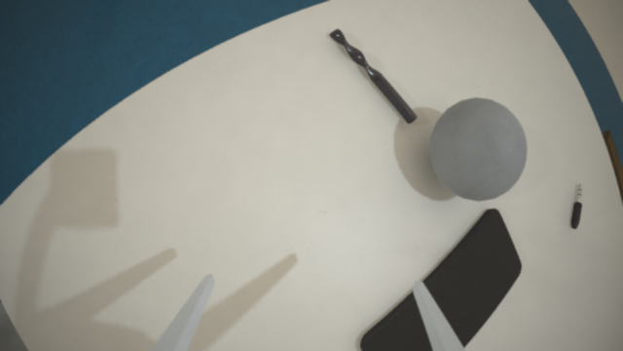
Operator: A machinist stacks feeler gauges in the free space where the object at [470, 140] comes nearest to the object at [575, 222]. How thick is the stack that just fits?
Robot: Approx. 19 cm.
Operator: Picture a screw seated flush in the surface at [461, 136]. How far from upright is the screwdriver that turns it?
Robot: Approx. 63°.
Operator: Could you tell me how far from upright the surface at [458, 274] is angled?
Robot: Approx. 90°.
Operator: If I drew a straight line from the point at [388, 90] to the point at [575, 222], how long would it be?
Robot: Approx. 28 cm.
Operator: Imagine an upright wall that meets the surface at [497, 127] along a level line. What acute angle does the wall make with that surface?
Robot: Approx. 65°.
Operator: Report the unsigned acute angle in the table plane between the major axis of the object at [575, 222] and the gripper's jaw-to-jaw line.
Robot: Approx. 57°.
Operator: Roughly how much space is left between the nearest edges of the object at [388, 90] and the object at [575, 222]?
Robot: Approx. 25 cm.
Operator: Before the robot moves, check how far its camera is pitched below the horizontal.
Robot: Approx. 73°.
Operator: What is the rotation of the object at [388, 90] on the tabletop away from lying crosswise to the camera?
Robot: Approx. 48°.
